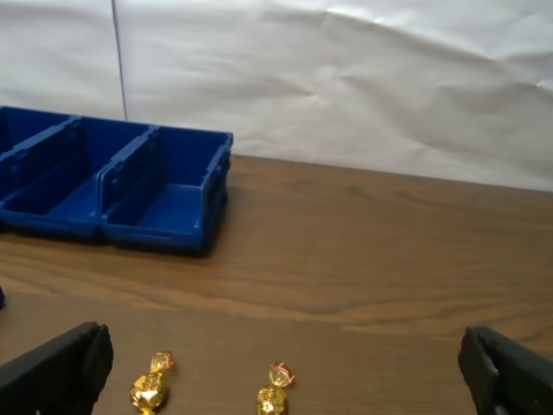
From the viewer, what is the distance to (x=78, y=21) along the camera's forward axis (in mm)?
543

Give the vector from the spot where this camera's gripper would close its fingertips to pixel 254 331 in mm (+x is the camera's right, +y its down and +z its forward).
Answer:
(-22, 71, 214)

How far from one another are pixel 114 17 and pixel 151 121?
5.94 inches

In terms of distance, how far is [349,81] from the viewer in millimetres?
553

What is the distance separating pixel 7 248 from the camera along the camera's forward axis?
14.80 inches

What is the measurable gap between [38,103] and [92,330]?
25.61 inches

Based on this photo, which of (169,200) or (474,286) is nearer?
(474,286)

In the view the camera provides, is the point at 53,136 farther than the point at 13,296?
Yes

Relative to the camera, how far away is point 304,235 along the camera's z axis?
1.445 ft

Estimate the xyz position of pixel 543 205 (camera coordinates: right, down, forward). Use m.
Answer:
(0.415, -0.003, 0.569)

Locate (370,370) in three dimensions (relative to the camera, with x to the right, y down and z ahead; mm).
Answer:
(73, 127, 288)

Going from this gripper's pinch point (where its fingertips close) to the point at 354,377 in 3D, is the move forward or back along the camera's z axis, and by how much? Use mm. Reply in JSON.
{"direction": "forward", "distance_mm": 183}

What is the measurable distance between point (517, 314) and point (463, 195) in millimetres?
253

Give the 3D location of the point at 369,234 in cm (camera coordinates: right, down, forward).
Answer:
(11.3, 3.3, 45.5)

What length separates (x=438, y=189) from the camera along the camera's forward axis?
0.583 meters

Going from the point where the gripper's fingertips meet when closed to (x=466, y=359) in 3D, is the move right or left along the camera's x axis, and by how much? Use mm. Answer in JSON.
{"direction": "right", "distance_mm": 46}

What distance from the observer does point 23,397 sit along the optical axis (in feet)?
0.222

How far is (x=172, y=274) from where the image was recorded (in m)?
0.364

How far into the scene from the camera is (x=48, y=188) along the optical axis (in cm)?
42.8

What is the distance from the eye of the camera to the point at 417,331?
0.327m

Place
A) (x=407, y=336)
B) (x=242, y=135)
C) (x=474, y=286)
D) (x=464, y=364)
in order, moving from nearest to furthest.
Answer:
(x=464, y=364) < (x=407, y=336) < (x=474, y=286) < (x=242, y=135)

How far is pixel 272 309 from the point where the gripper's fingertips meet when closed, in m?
0.245

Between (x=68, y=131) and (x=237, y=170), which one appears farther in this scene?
(x=237, y=170)

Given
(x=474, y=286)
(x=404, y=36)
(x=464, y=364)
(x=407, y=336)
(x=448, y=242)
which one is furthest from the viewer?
(x=404, y=36)

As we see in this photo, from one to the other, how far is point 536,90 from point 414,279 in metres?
0.370

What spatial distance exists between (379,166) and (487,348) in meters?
0.555

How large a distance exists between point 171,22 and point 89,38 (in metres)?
0.126
